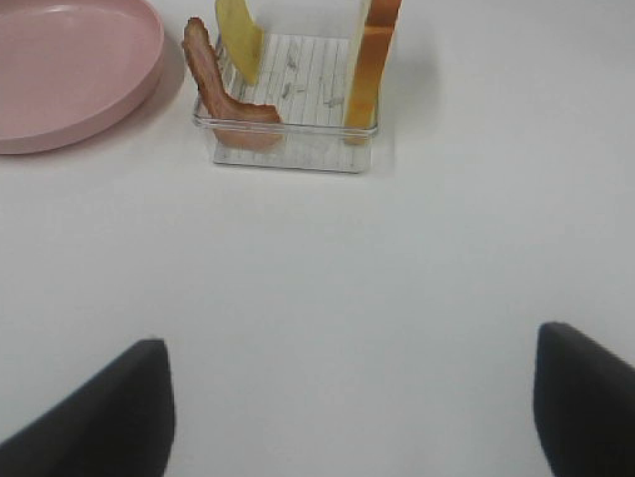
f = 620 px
Depth reading at the surface at [298, 19], in cm? Roughly is fine.

57cm

What's the depth of the surface at [367, 229] in this frame, in cm? Roughly is fine.

44cm

Range to the surface at [118, 398], in cm? Roughly is fine.

10cm

